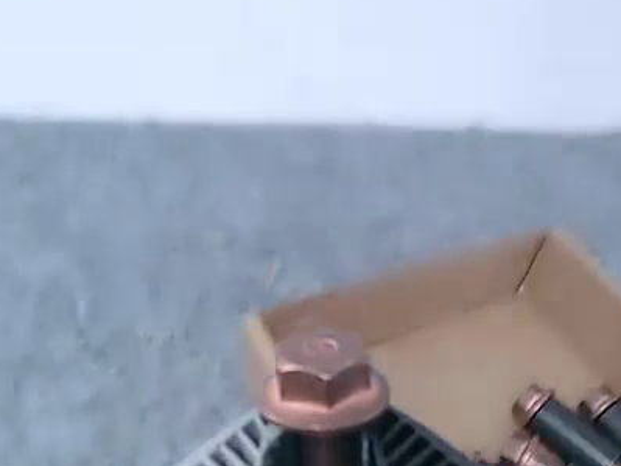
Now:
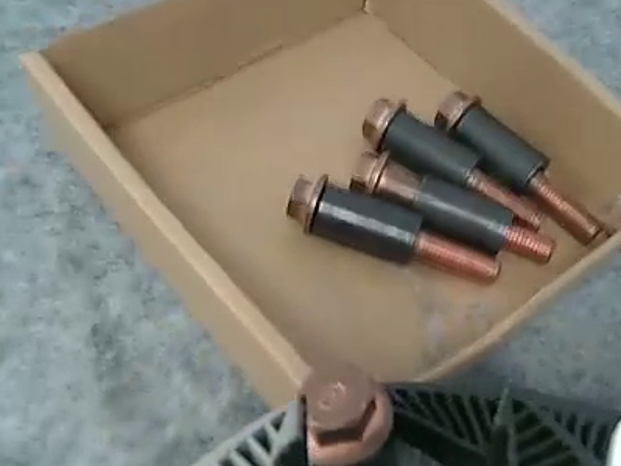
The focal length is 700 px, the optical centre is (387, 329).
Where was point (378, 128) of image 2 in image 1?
[528, 411]
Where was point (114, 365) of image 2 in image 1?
out of view
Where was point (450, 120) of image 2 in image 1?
[593, 412]
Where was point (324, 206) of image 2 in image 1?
out of view
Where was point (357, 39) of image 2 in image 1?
[507, 321]
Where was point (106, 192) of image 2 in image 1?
hidden
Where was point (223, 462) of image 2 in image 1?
on the gripper
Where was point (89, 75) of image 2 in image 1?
[288, 332]
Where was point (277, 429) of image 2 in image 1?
on the gripper
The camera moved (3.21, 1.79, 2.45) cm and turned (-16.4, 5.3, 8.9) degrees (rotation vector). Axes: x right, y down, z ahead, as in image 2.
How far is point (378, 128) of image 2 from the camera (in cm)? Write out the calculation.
Match in image 1: (528, 411)
Lens distortion: small
With the camera's turn undone = (528, 411) rotated by (16.4, -5.3, -8.9) degrees = (458, 192)
Shift in x = 458 - 378 = 80 px
Pixels from centre = 458 - 387 = 71 px
Depth = (focal length × move right - pixels from centre × move ahead) / shift = (700 × 3.21 - 71 × 2.45) / 80 = (2247 - 173.95) / 80 = 2073.05 / 80 = 25.9 cm
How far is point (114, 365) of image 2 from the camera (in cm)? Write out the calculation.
Match in image 1: out of view, so can't triangulate
Depth ≈ 21.5 cm
